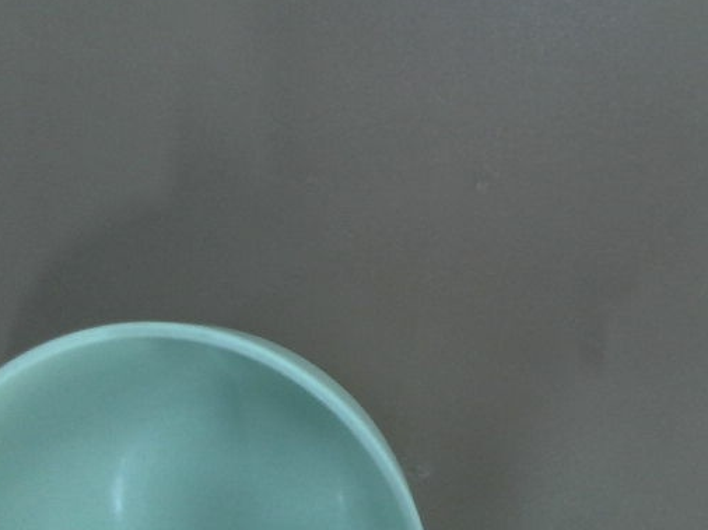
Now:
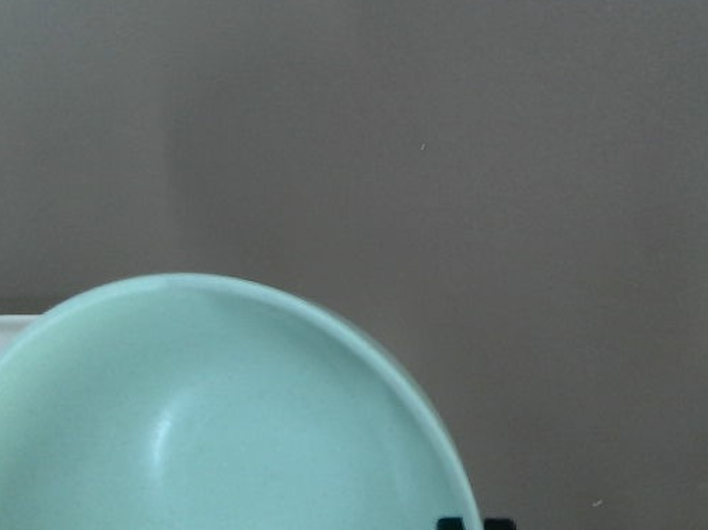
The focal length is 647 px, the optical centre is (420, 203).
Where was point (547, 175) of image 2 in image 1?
[191, 54]
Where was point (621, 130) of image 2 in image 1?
[291, 13]
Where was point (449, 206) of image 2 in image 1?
[57, 73]
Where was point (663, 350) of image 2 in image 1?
[294, 299]
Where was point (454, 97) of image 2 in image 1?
out of view
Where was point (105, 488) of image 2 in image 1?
out of view
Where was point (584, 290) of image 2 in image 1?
[211, 210]
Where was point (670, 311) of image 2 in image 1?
[311, 251]
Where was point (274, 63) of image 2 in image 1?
out of view
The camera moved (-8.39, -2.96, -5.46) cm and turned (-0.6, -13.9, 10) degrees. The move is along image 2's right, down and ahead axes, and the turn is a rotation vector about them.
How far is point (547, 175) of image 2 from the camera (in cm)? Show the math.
Match in image 1: (191, 54)
Lens distortion: small
Without the rotation = (191, 54) rotated by (0.6, 13.9, -10) degrees = (334, 82)
Disparity in x = 334 - 547 = -213 px
Pixels from centre = 334 - 420 = -86 px
Depth = (focal length · move right - pixels from centre · move ahead) / disparity = (647 · (-8.39) - (-86) · (-5.46)) / (-213) = (-5428.33 - 469.56) / (-213) = -5897.89 / (-213) = 27.7 cm
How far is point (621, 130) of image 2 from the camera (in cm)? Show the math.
Match in image 1: (291, 13)
Lens distortion: small
Without the rotation = (291, 13) rotated by (0.6, 13.9, -10) degrees = (418, 22)
Disparity in x = 418 - 621 = -203 px
Pixels from centre = 418 - 420 = -2 px
Depth = (focal length · move right - pixels from centre · move ahead) / disparity = (647 · (-8.39) - (-2) · (-5.46)) / (-203) = (-5428.33 - 10.92) / (-203) = -5439.25 / (-203) = 26.8 cm
